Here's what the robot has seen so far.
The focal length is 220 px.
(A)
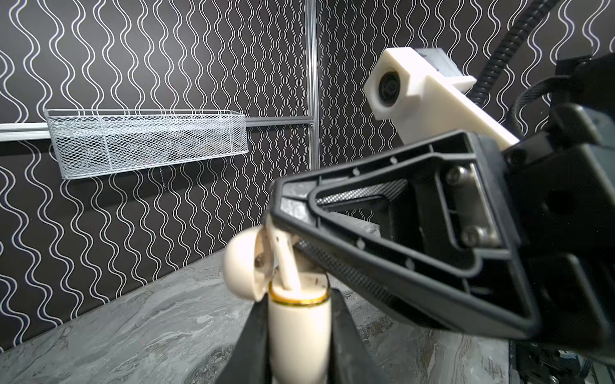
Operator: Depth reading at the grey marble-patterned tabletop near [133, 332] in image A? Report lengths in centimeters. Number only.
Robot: 44.5
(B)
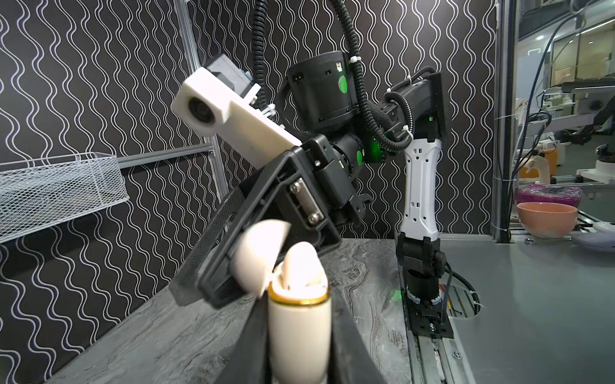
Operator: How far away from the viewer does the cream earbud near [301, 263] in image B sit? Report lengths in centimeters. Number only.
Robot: 7.6
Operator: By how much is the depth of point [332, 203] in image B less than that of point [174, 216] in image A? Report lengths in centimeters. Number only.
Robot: 50.9
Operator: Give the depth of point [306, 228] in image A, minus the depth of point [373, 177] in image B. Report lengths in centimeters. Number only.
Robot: -68.7
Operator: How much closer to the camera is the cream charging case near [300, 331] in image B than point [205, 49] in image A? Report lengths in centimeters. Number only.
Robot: 60.3
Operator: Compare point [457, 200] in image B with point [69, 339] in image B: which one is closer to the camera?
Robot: point [69, 339] in image B
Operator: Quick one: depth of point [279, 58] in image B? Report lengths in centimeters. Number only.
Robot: 76.9
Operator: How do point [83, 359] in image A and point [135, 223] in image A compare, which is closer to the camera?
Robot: point [83, 359] in image A
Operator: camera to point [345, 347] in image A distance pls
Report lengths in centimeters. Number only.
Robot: 6.1
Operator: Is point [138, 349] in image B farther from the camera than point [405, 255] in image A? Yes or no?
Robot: yes
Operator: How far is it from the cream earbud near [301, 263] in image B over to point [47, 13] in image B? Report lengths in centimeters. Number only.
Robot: 87.9
